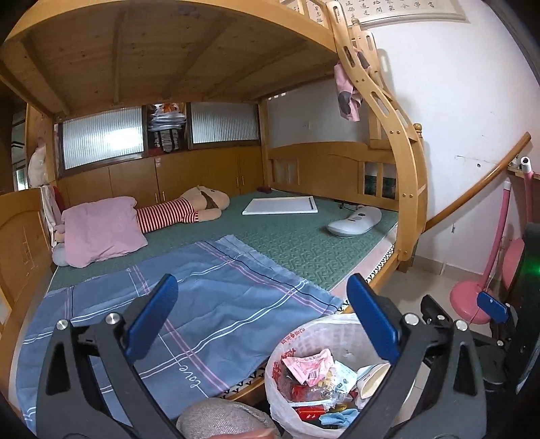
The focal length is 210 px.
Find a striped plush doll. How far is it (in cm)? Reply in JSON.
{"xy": [182, 209], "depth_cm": 128.7}
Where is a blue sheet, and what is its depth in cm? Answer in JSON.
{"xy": [203, 304], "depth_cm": 54.9}
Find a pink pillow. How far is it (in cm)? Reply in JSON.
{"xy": [98, 230], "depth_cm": 85.3}
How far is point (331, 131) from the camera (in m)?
1.447
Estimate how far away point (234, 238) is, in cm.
98.3
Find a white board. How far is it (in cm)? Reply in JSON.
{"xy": [280, 206], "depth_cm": 148.0}
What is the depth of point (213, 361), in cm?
35.8
